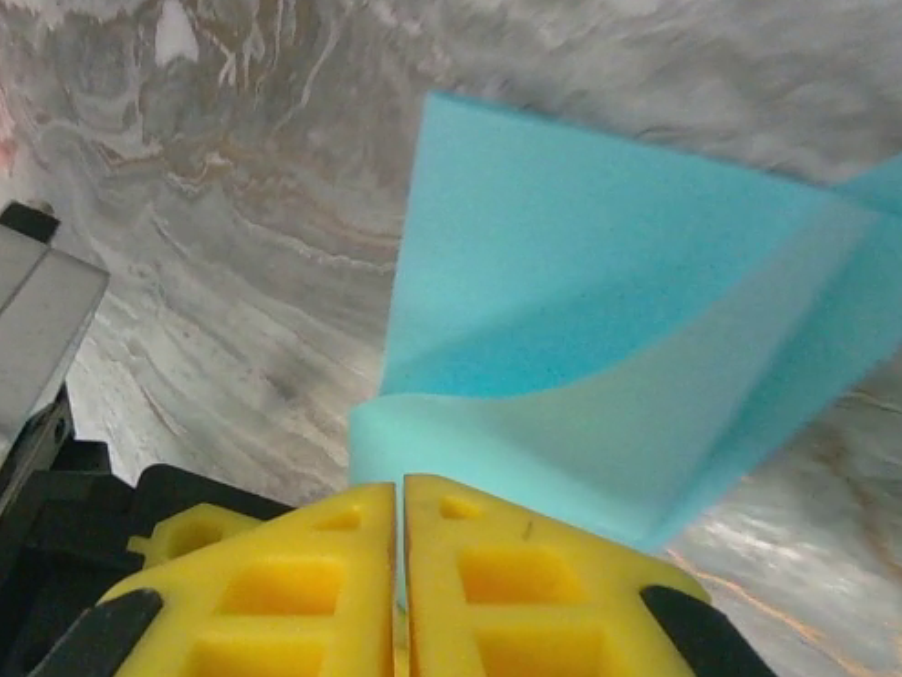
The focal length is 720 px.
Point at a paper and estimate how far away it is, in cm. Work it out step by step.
Location: (623, 316)
Edge pixels: (390, 308), (892, 353)
Apparent size = √((892 - 390)² + (353 - 308)²) = 504 px
True size ≈ 8.4 cm
Distance from the camera = focal length × true size / apparent size = 720 × 8.4 / 504 = 12.0 cm
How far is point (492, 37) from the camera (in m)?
0.122
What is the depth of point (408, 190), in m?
0.139
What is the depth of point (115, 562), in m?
0.128
